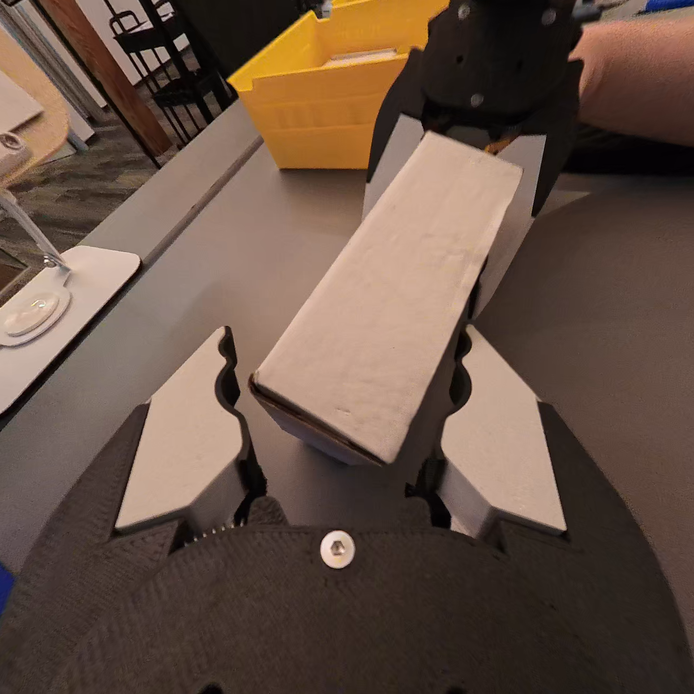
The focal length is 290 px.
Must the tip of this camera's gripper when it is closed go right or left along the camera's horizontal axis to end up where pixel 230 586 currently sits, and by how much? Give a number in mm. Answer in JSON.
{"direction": "left", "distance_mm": 18}

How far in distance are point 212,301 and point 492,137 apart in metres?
0.26

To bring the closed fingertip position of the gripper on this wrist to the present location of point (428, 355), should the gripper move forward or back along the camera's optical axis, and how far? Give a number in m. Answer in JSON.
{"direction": "back", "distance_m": 0.053}

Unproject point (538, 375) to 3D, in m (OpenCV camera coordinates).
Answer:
(0.123, 0.018, 0.187)

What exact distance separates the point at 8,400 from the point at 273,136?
0.40 m

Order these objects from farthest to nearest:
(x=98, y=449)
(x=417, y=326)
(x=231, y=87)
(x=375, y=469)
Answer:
(x=231, y=87)
(x=98, y=449)
(x=375, y=469)
(x=417, y=326)

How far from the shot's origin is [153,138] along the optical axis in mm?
2386

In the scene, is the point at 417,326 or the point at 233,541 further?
the point at 417,326

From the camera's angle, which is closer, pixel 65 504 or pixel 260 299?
pixel 65 504

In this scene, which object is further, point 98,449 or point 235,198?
point 235,198

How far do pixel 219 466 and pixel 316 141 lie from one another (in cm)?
38.8

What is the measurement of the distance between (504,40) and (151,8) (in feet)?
6.86

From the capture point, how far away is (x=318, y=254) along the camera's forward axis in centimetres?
29.5

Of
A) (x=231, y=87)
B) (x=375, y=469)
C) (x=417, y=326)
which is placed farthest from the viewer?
(x=231, y=87)

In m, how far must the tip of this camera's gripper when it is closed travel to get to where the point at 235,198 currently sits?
0.34

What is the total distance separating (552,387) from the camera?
0.595 ft

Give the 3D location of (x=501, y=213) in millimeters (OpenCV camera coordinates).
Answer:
(68, -59, 128)

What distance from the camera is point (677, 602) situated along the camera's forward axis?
4.93 inches

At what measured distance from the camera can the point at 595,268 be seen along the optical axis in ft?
0.71

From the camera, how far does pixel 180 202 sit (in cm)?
41.9

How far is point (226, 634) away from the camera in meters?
0.04

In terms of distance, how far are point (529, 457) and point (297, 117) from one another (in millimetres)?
394

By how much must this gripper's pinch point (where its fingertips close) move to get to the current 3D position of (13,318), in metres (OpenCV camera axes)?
(-0.380, -0.018, 0.180)

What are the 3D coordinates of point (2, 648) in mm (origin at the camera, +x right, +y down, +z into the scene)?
(-51, 45, 43)

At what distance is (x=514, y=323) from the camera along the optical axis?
8.23 inches

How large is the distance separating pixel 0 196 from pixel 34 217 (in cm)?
326.6

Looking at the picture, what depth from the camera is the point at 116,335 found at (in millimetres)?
298
